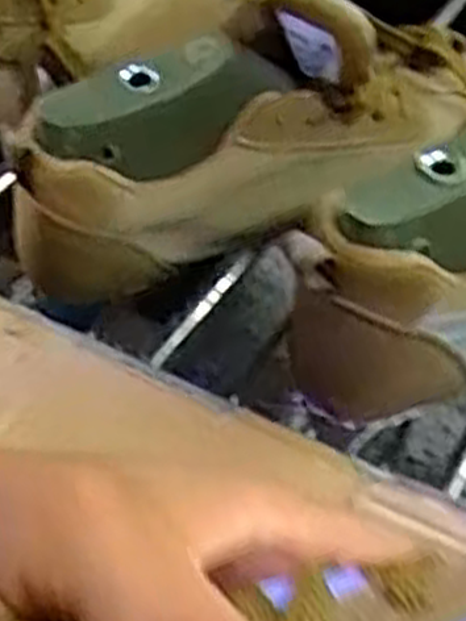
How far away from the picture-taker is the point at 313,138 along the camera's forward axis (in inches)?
18.48

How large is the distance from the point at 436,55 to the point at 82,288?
0.223m

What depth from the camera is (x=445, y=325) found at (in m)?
0.403

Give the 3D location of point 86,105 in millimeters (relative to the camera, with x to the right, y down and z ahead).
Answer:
(-65, -91, 444)

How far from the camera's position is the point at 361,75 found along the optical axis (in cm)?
44.1

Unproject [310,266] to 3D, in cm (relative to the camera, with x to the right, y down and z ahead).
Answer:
(2.9, -1.7, 38.3)

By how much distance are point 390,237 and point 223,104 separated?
0.370 ft

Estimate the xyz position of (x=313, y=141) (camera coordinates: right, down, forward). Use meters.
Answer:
(0.038, -0.079, 0.470)

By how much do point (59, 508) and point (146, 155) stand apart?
295 mm

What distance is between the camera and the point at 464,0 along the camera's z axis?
2.338 feet

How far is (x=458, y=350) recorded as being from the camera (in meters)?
0.411

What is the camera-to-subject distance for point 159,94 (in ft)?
1.440

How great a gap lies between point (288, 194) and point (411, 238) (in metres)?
0.110

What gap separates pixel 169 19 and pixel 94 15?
4.9cm

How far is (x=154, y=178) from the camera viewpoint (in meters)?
0.457

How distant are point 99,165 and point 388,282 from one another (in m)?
0.138

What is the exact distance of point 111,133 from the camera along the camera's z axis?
43.8 cm

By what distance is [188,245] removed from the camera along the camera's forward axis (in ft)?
1.581
